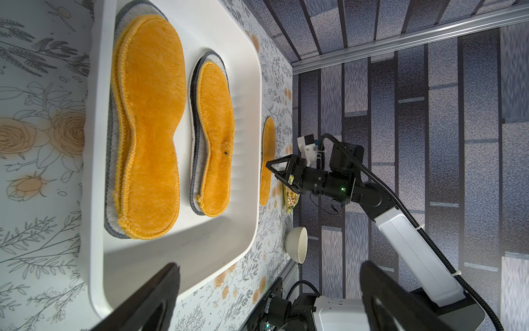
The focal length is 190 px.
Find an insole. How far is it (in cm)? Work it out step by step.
Location: (151, 70)
Edges: (151, 15), (152, 238)
Apparent size = √((152 − 151)² + (238 − 15)²) = 223 px
Physical size ≈ 23.2 cm
Distance from the camera = focal length × physical size ÷ apparent size = 190 × 23.2 ÷ 223 = 19.8 cm
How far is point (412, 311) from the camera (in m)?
0.063
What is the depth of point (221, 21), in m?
0.275
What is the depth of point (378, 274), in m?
0.082
